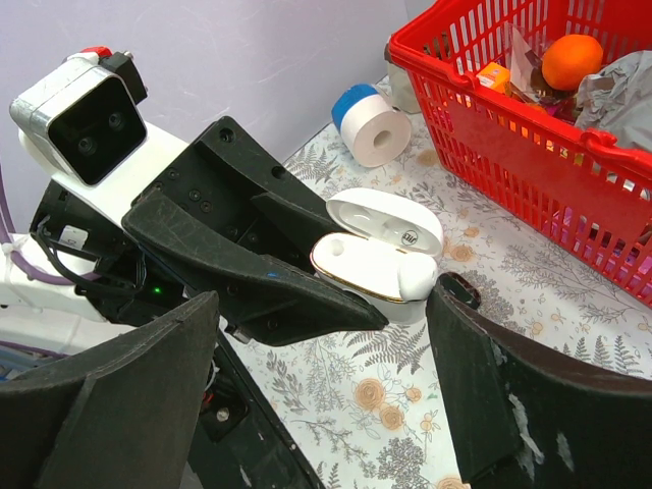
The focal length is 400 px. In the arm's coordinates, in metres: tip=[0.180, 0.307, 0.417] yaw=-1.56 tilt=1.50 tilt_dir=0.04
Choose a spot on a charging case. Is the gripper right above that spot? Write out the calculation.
Charging case: pixel (390, 226)
Going straight down, the gripper lands at: (345, 328)
Gap right in the image ≈ 0.027 m
Gap up in the image ≈ 0.032 m
Image right, in the arm's axes = (cos(yaw), sin(yaw)) = (cos(-1.56), sin(-1.56)) = (0.011, -1.000)
Image up, in the arm's axes = (-sin(yaw), cos(yaw)) = (1.000, 0.011)
Move = gap right × image right + gap up × image up = 0.027 × (0.011, -1.000) + 0.032 × (1.000, 0.011) = (0.032, -0.027) m
Goal = tip + move = (0.180, 0.307) + (0.032, -0.027) = (0.212, 0.280) m
Length of the move = √(0.032² + (-0.027)²) = 0.042 m
Lined up (within 0.02 m)? 0.042 ≥ 0.02, so no
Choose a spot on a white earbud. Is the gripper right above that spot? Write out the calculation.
White earbud: pixel (418, 267)
Going straight down, the gripper lands at: (345, 328)
Gap right in the image ≈ 0.035 m
Gap up in the image ≈ 0.013 m
Image right, in the arm's axes = (cos(yaw), sin(yaw)) = (cos(-1.56), sin(-1.56)) = (0.011, -1.000)
Image up, in the arm's axes = (-sin(yaw), cos(yaw)) = (1.000, 0.011)
Move = gap right × image right + gap up × image up = 0.035 × (0.011, -1.000) + 0.013 × (1.000, 0.011) = (0.013, -0.035) m
Goal = tip + move = (0.180, 0.307) + (0.013, -0.035) = (0.193, 0.272) m
Length of the move = √(0.013² + (-0.035)²) = 0.037 m
Lined up (within 0.02 m)? 0.037 ≥ 0.02, so no
